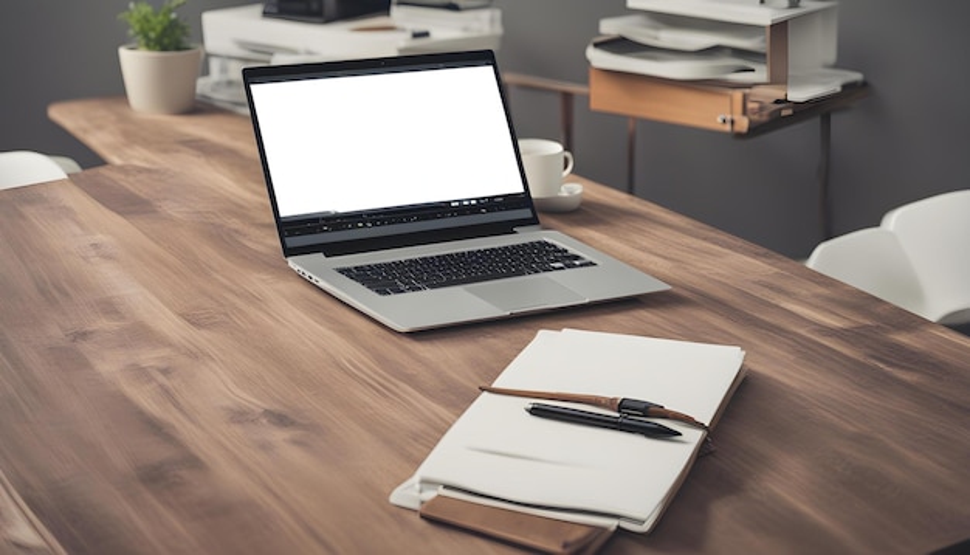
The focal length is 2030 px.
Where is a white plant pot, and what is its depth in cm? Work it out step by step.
Pixel: (160, 78)
Opposite edges: (121, 73), (194, 84)
Size in the image = √((194 - 121)² + (84 - 73)²) = 74 px
Real size ≈ 10.6 cm
Depth = focal length × real size / size in the image = 2030 × 10.6 / 74 = 290.8 cm
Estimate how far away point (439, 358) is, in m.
1.782
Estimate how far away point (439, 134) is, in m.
2.124
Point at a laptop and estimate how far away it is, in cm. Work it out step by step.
Pixel: (414, 194)
Opposite edges: (244, 79), (659, 290)
Size in the image = √((659 - 244)² + (290 - 79)²) = 466 px
Real size ≈ 47.5 cm
Depth = focal length × real size / size in the image = 2030 × 47.5 / 466 = 206.9 cm
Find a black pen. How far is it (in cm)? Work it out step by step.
Pixel: (601, 420)
Opposite edges: (526, 408), (679, 433)
Size in the image = √((679 - 526)² + (433 - 408)²) = 155 px
Real size ≈ 12.3 cm
Depth = focal length × real size / size in the image = 2030 × 12.3 / 155 = 161.1 cm
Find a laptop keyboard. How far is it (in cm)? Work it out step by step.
Pixel: (464, 268)
Opposite edges: (340, 272), (594, 262)
Size in the image = √((594 - 340)² + (272 - 262)²) = 254 px
Real size ≈ 24.8 cm
Depth = focal length × real size / size in the image = 2030 × 24.8 / 254 = 198.2 cm
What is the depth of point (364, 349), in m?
1.805
